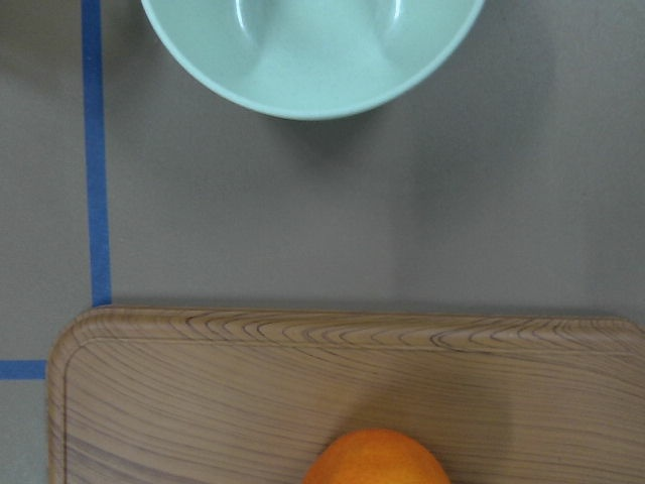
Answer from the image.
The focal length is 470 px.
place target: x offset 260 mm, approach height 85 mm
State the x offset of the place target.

260 mm

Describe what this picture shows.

A pale green bowl sits on a grey surface marked with blue tape, near a wood-grain tray with a round orange object on it.

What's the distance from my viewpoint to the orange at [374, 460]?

In this image, the depth of the orange at [374, 460] is roughly 0.166 m.

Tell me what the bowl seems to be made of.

It seems to be made of smooth, slightly shiny plastic or ceramic.

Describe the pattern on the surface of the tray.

It has a brown wood-grain pattern with darker wavy lines.

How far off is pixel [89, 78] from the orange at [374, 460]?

From the orange at [374, 460] to pixel [89, 78] it is 0.196 m.

